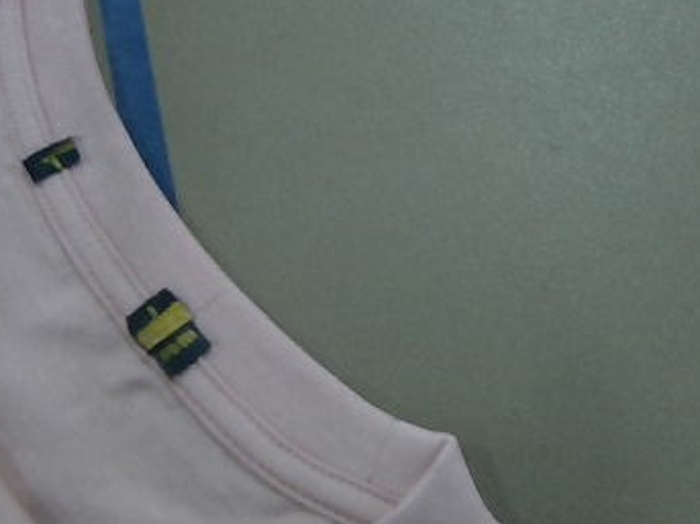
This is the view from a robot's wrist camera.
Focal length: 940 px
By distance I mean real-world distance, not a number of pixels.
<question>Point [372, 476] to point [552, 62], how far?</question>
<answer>102 millimetres</answer>
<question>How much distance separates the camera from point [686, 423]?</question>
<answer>192 millimetres</answer>
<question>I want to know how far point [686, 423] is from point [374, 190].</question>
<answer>82 millimetres</answer>
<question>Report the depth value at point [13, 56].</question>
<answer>229 millimetres</answer>
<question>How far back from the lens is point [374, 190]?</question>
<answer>212 millimetres</answer>
